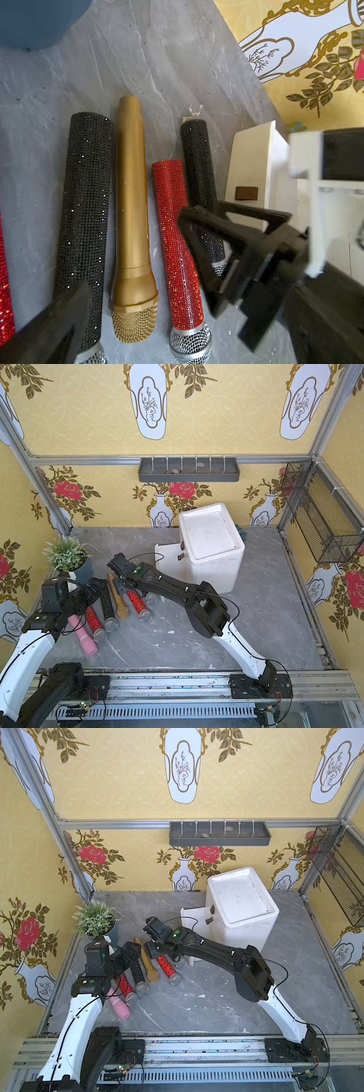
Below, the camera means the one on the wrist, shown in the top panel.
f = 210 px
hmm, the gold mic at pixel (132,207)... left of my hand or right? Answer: left
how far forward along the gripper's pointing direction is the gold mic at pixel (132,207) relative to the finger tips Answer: 11.7 cm or so.
